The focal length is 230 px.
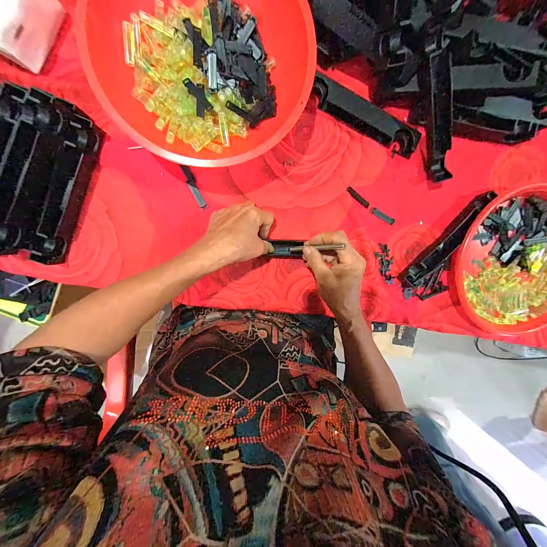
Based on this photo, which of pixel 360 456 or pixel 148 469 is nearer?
pixel 148 469

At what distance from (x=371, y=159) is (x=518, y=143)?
0.25 metres

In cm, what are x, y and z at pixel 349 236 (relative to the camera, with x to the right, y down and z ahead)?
(12.5, -6.2, 38.3)

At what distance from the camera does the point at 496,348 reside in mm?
1000

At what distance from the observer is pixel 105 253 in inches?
13.41

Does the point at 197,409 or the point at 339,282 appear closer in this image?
the point at 197,409

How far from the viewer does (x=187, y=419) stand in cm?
17.7

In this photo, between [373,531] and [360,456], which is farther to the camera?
[360,456]

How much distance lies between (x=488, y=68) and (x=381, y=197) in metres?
0.21

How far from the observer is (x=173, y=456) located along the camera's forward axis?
159mm

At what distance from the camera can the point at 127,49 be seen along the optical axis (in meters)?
0.28

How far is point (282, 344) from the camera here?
0.32 meters

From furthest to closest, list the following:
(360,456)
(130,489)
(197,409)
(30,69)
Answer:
(30,69) > (360,456) > (197,409) > (130,489)

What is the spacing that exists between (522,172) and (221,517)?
61.5cm

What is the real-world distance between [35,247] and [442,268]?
613 mm

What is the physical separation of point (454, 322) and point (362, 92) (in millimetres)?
420

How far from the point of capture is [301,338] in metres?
0.37

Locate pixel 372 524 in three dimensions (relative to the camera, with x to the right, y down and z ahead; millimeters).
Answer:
(66, 166, 154)

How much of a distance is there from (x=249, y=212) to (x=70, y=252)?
0.27 m

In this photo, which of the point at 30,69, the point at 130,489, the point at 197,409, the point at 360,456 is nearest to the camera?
the point at 130,489

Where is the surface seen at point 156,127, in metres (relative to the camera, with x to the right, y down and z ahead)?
(-0.148, -0.184, 0.293)

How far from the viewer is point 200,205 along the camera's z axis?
34.5 centimetres

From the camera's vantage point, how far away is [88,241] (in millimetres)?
335
